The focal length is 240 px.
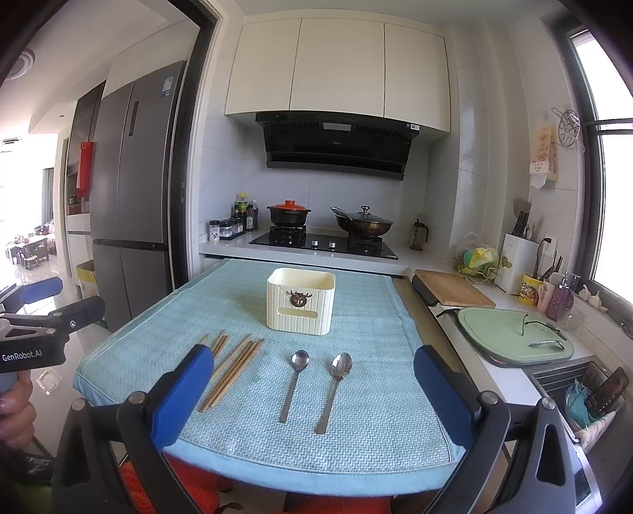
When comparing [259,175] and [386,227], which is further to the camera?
[259,175]

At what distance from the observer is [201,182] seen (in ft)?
3.498

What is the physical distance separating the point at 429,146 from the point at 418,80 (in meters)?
0.512

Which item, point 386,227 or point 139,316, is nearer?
point 139,316

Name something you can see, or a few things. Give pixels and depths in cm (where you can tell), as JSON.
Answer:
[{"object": "cream utensil holder", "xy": [301, 301], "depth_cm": 56.2}, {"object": "red-lidded pot", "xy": [289, 214], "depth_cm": 128.7}, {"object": "sink rack", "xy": [610, 391]}, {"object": "green board", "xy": [510, 336], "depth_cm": 45.4}, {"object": "wok", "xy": [362, 225], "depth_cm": 120.1}, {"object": "wooden board", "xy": [451, 289], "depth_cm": 73.7}]

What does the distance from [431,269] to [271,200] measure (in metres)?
1.118

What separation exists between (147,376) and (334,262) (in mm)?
874

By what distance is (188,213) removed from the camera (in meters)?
1.029

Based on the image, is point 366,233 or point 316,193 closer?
point 366,233

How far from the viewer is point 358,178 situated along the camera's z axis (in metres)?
1.496

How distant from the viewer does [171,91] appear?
0.839 meters

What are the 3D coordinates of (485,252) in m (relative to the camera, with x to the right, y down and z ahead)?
(0.742, -0.093, 0.849)

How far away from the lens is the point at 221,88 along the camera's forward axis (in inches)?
38.41

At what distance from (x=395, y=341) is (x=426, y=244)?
1010 millimetres

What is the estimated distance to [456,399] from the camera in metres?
0.070

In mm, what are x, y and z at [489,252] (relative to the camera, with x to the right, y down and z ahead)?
(765, -90, 844)

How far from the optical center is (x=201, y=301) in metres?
0.700

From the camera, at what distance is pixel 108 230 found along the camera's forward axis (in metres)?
1.141
